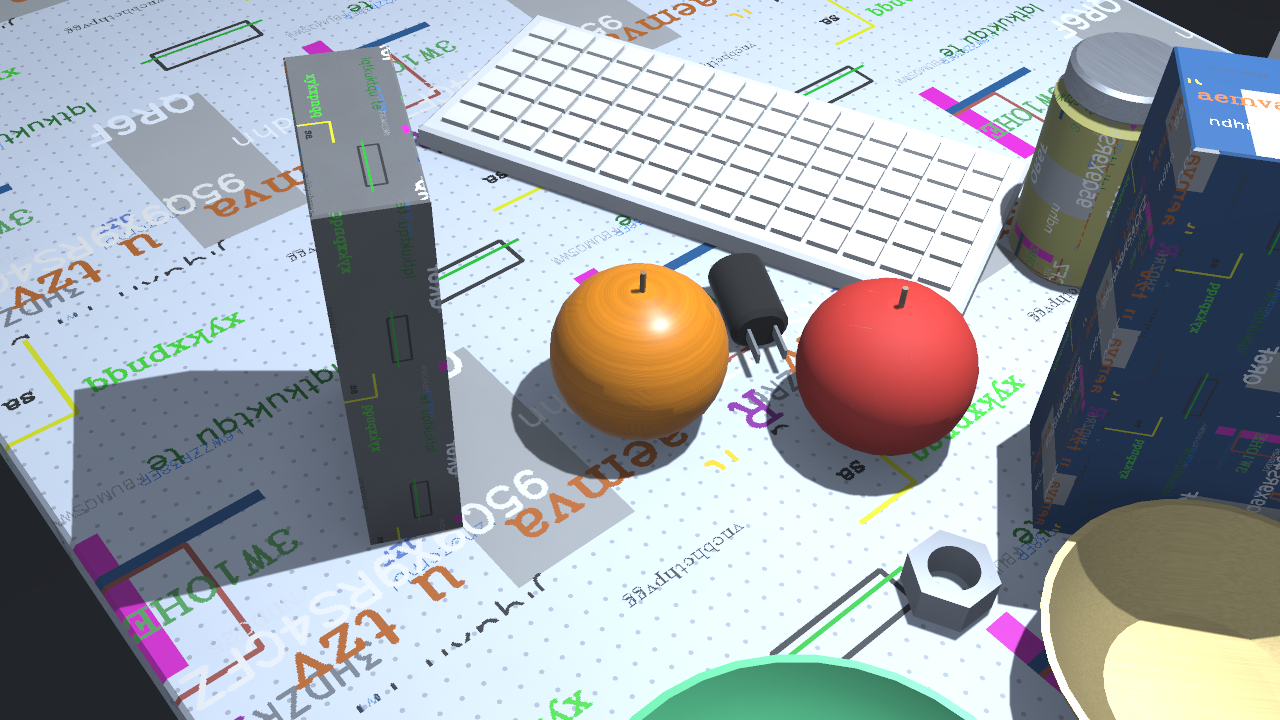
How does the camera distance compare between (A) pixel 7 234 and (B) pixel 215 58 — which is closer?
(A) pixel 7 234

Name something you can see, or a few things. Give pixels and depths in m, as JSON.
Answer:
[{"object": "box", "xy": [379, 286], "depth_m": 0.427}, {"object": "jar", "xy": [1085, 152], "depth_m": 0.588}]

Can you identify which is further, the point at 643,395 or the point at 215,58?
the point at 215,58

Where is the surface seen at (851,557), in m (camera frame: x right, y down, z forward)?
(0.086, 0.080, 0.528)

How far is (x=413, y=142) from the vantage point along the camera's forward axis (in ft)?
1.407

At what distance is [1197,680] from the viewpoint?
0.490 metres

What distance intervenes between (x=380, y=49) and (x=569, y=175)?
21.4 cm

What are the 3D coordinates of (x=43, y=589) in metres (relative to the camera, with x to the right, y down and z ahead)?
(-0.600, 0.231, 1.312)

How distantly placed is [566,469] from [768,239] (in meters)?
0.167

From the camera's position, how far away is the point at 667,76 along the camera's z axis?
73.3 cm

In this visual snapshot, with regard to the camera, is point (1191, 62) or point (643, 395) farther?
point (643, 395)

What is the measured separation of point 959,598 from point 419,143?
38.0cm

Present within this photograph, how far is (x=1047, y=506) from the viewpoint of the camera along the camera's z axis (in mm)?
530

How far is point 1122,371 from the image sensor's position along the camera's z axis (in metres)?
0.471

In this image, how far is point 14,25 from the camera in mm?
773

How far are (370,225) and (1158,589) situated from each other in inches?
13.10

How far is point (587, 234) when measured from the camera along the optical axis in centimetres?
66.1

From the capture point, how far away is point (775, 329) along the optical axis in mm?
596
